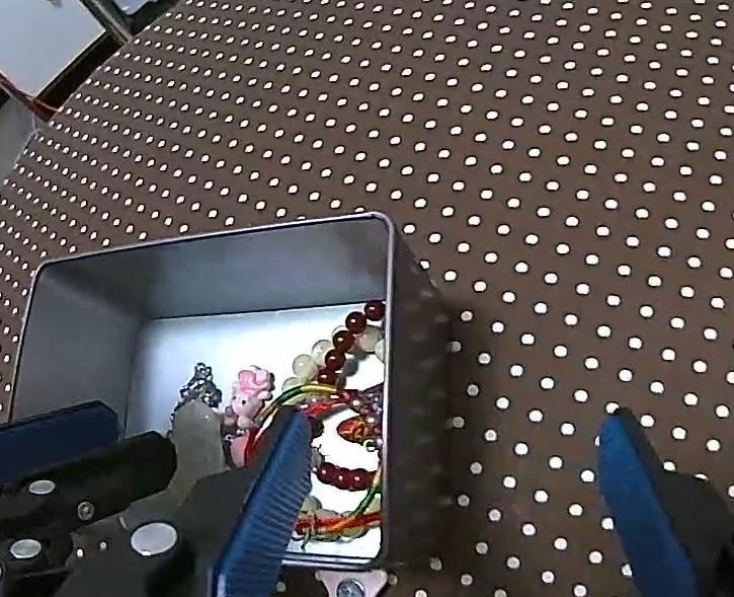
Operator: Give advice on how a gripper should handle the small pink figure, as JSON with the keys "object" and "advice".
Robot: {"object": "small pink figure", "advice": "Grip it gently around its body and lift it slowly, making sure it isn't caught on the nearby cords and beads."}
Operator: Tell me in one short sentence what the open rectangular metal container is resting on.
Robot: The metal container is resting on a brown surface with white polka dots.
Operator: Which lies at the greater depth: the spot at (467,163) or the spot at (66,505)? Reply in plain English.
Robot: It would be the spot at (467,163).
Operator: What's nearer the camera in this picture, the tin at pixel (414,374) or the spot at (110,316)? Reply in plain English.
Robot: It's the tin at pixel (414,374).
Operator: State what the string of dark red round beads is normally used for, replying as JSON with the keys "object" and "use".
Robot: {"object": "string of dark red round beads", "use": "worn as jewellery"}
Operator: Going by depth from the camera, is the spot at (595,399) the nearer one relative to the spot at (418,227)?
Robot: yep
